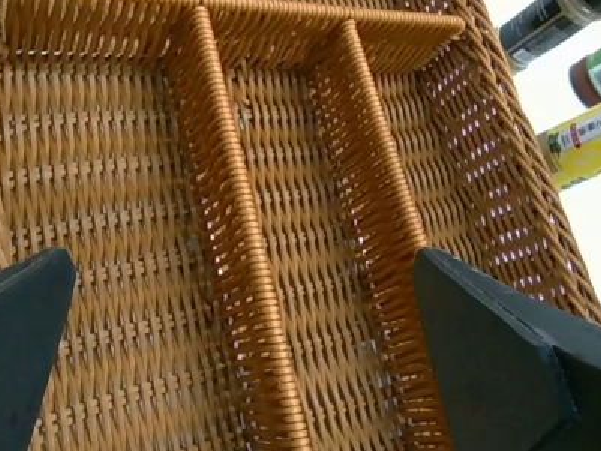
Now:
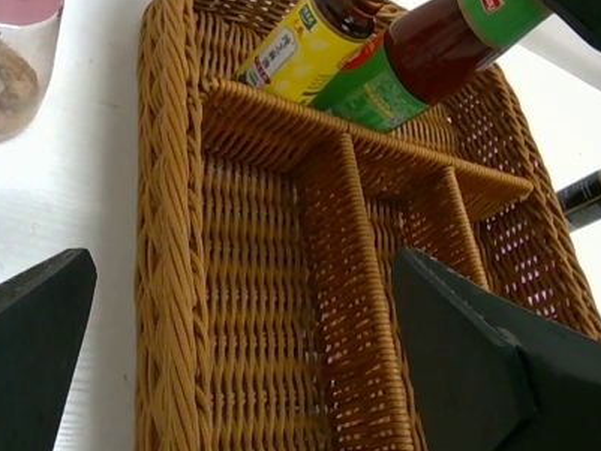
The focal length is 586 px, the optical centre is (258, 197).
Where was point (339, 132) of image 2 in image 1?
[191, 7]
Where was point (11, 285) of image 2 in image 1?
on the gripper
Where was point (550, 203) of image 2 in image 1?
[488, 40]
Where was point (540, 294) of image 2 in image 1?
[482, 148]
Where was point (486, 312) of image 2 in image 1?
on the gripper
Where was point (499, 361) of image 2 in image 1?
on the gripper
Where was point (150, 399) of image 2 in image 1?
out of view
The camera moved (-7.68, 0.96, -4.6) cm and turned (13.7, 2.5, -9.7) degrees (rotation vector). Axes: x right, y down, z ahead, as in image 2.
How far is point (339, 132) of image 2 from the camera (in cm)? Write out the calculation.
Same point in image 1: (191, 7)
Lens distortion: small
With the camera's turn undone = (191, 7) rotated by (-13.7, -2.5, 9.7) degrees = (189, 142)
Disparity in x = 189 - 339 = -150 px
Pixels from centre = 189 - 258 = -69 px
Depth = (focal length * move right - pixels from centre * move ahead) / disparity = (586 * (-7.68) - (-69) * (-4.6)) / (-150) = (-4500.48 - 317.4) / (-150) = -4817.88 / (-150) = 32.1 cm
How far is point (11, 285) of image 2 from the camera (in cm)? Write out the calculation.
Same point in image 1: it moves with the camera, so can't triangulate
Depth ≈ 11.4 cm
